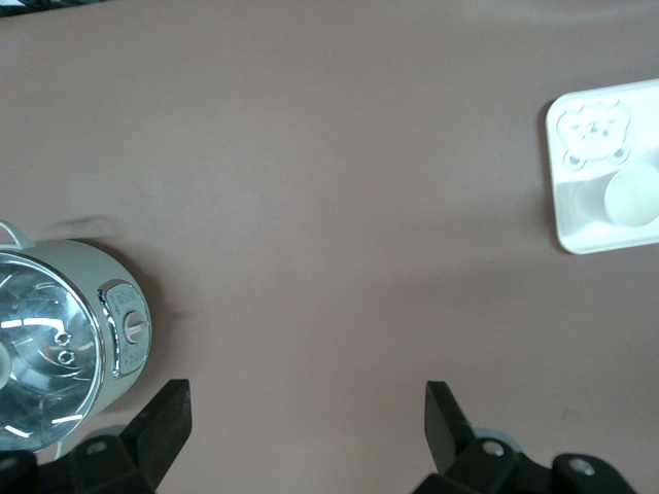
Point (465, 305) has a depth from the camera of 58.0 centimetres.
Point (515, 170) has a depth from the camera of 56.3 centimetres.
Relative to the camera, point (244, 460) sits at a depth of 60.4 centimetres.
A straight line from point (244, 460) to point (515, 170) would be 58.6 centimetres long.
The distance between the lens and point (45, 409) is 50.8 centimetres.
The camera is separated from point (414, 94) by 55.6 centimetres.
